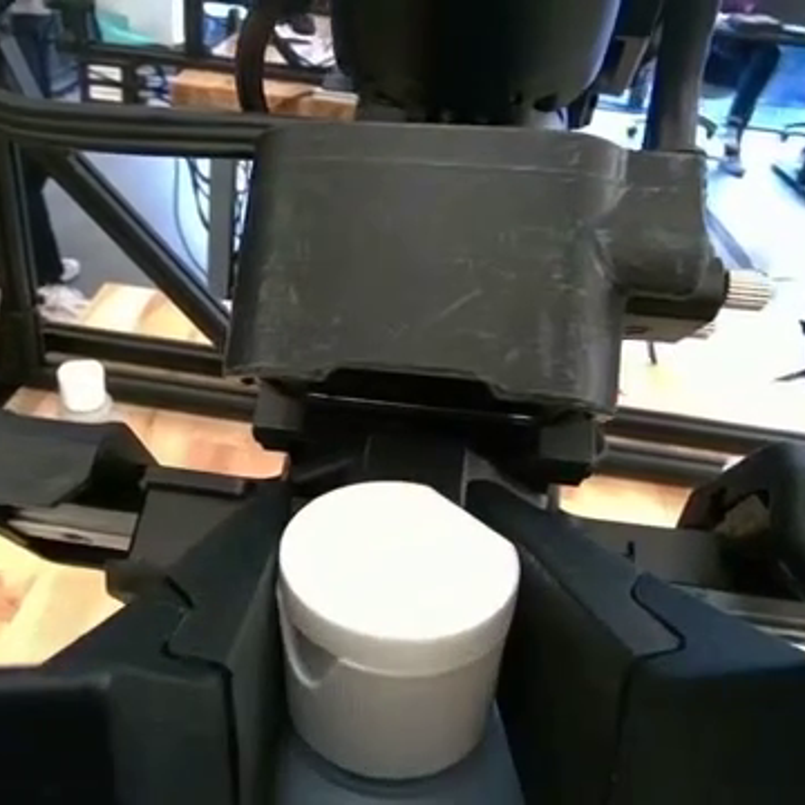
Is the white bottle at column 396, row 569 positioned less than 13 mm from the arm's fingertips? Yes or no?

no

